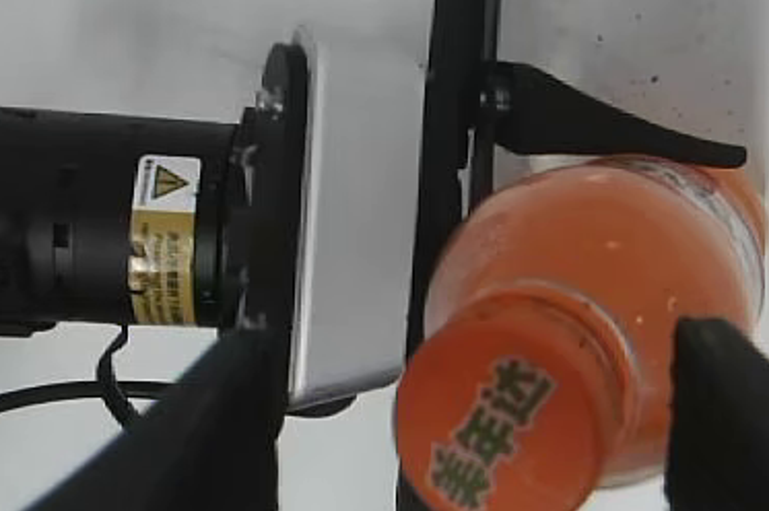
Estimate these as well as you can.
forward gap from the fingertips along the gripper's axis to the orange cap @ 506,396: 0.3 inches
